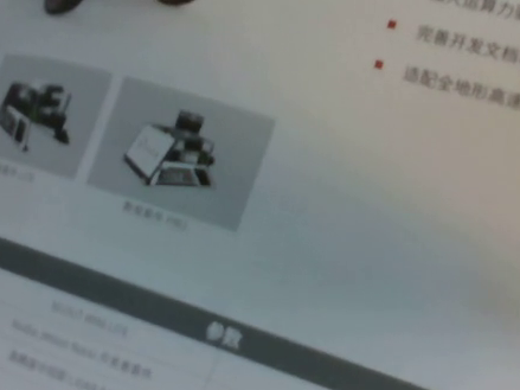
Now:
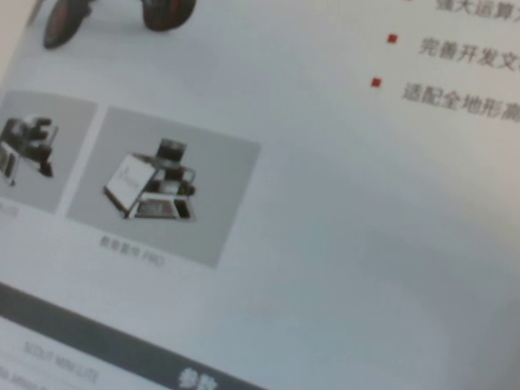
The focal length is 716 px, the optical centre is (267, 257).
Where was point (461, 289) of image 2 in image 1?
[431, 241]
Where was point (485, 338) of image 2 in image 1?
[453, 280]
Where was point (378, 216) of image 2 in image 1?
[358, 180]
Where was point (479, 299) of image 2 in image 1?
[447, 248]
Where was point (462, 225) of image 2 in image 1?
[430, 187]
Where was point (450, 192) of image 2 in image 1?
[419, 159]
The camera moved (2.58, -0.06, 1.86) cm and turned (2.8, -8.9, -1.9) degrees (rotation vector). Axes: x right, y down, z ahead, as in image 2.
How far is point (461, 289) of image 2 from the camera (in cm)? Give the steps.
Match in image 1: (431, 241)
Lens distortion: small
Without the rotation = (431, 241) rotated by (-2.8, 8.9, 1.9) degrees = (553, 284)
Parallax in x = 553 - 461 = 92 px
Pixels from centre = 553 - 267 = 286 px
Depth = (focal length * move right - pixels from centre * move ahead) / parallax = (716 * 2.58 - 286 * 1.86) / 92 = (1847.28 - 531.96) / 92 = 1315.32 / 92 = 14.3 cm
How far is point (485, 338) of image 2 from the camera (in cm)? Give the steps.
Match in image 1: (453, 280)
Lens distortion: small
Without the rotation = (453, 280) rotated by (-2.8, 8.9, 1.9) degrees = (577, 326)
Parallax in x = 577 - 485 = 92 px
Pixels from centre = 577 - 267 = 310 px
Depth = (focal length * move right - pixels from centre * move ahead) / parallax = (716 * 2.58 - 310 * 1.86) / 92 = (1847.28 - 576.6) / 92 = 1270.68 / 92 = 13.8 cm
